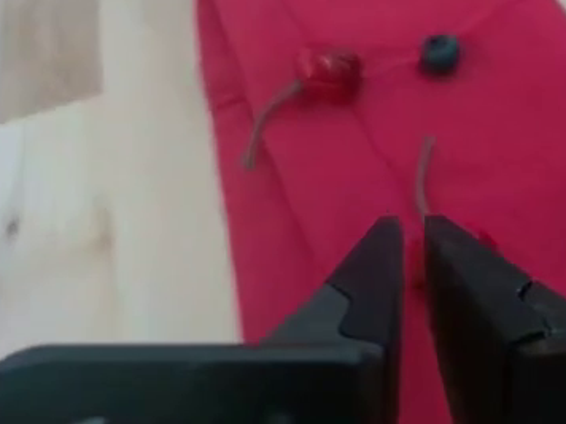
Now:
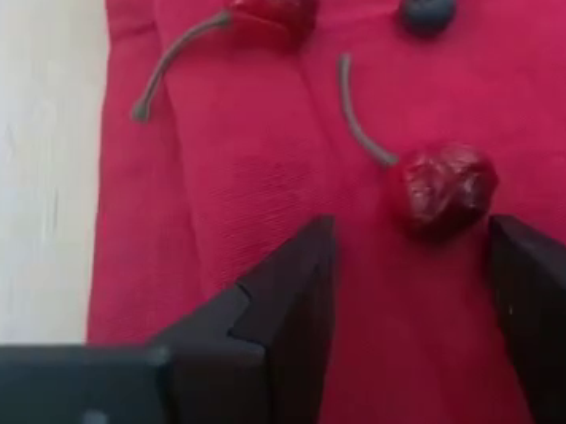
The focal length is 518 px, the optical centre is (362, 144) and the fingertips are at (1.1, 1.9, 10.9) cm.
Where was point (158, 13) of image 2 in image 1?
[247, 91]
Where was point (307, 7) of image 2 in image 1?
[355, 68]
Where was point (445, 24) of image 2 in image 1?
[455, 64]
